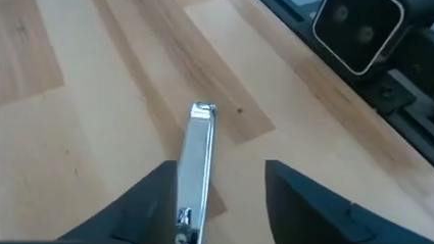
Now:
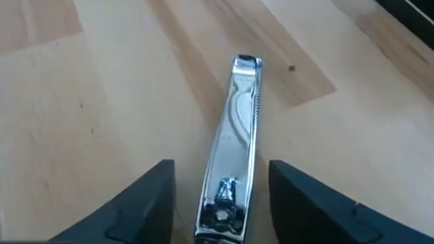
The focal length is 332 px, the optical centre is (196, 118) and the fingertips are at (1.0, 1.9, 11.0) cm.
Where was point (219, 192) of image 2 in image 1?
[179, 218]
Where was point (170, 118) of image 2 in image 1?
[139, 159]
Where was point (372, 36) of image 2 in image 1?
[306, 80]
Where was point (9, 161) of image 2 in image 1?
[7, 203]
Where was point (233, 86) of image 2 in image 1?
[191, 129]
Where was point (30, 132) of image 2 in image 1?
[24, 177]
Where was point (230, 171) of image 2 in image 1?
[188, 200]
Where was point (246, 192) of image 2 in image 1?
[200, 217]
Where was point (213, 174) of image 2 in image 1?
[178, 201]
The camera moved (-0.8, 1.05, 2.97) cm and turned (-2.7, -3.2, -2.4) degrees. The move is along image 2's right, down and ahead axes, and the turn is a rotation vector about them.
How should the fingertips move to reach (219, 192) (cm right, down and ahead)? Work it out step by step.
Match in image 1: (179, 218)
Lens distortion: small
Corrected for the turn = (179, 218) rotated by (2.7, 3.2, 2.4) degrees = (194, 201)
Shift in x = 194 - 219 = -25 px
Pixels from centre = 194 - 196 = -2 px
Depth = (focal length × move right - pixels from centre × move ahead) / shift = (332 × (-0.8) - (-2) × 2.97) / (-25) = (-265.6 - (-5.94)) / (-25) = -259.66 / (-25) = 10.4 cm
Right of the camera = (x - centre x) × depth / focal length = (219 - 196) × 10.4 / 332 = 0.7 cm
Down from the camera = (y - centre y) × depth / focal length = (192 - 118) × 10.4 / 332 = 2.3 cm
Offset = (right, down, depth) - fingertips = (0.7, 2.3, 10.4) - (1.0, 1.9, 11.0) = (-0.3, 0.4, -0.6) cm
Would closing now pinch that exact spot? yes
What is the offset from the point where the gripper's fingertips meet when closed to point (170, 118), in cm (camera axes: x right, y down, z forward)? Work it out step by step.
Match in image 1: (139, 159)
Lens distortion: small
Corrected for the turn = (139, 159) rotated by (2.7, 3.2, 2.4) degrees = (157, 141)
Shift in y = 141 - 118 = 23 px
Pixels from centre = 141 - 118 = 23 px
Depth = (focal length × move down - pixels from centre × move ahead) / shift = (332 × 1.05 - 23 × 2.97) / 23 = (348.6 - 68.31) / 23 = 280.29 / 23 = 12.2 cm
Right of the camera = (x - centre x) × depth / focal length = (170 - 196) × 12.2 / 332 = -1.0 cm
Down from the camera = (y - centre y) × depth / focal length = (118 - 118) × 12.2 / 332 = 0.0 cm
Offset = (right, down, depth) - fingertips = (-1.0, 0.0, 12.2) - (1.0, 1.9, 11.0) = (-2.0, -1.9, 1.2) cm
Would closing now pinch that exact spot? no
